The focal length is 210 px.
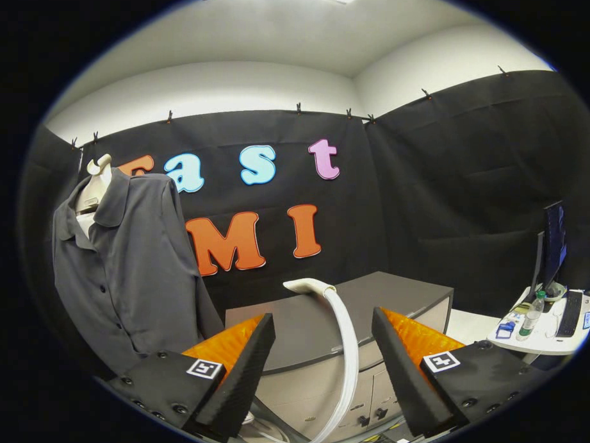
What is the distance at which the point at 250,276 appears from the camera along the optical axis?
1.07 meters

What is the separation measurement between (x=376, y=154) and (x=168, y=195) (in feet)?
4.77

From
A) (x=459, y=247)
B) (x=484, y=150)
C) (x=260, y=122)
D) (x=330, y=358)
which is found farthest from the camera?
(x=260, y=122)

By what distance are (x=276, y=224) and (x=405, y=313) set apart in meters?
0.88

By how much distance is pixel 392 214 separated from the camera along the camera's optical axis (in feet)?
4.54

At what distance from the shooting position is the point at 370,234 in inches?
55.05

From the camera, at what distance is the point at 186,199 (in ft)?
3.24

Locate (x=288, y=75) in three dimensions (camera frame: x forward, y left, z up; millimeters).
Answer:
(1694, 131, 1750)

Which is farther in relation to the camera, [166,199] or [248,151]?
[248,151]

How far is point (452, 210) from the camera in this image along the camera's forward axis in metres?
0.97

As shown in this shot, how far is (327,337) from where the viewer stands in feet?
1.16

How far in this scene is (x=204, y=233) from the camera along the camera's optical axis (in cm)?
99.4

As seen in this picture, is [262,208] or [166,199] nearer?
[166,199]

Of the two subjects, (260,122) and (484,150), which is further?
(260,122)

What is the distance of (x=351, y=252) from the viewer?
1.33 m

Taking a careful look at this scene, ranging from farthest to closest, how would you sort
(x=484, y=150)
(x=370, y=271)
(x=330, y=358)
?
1. (x=370, y=271)
2. (x=484, y=150)
3. (x=330, y=358)

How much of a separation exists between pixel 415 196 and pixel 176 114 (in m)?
1.68

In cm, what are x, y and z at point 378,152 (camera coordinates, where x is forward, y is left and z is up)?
(141.0, -60.8, 60.5)

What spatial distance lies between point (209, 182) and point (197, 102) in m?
0.99

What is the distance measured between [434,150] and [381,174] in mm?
474

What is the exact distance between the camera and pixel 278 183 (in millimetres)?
1195

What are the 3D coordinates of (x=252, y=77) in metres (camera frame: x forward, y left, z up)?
(1.543, 0.472, 1.589)

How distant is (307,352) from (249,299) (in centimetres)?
81.2
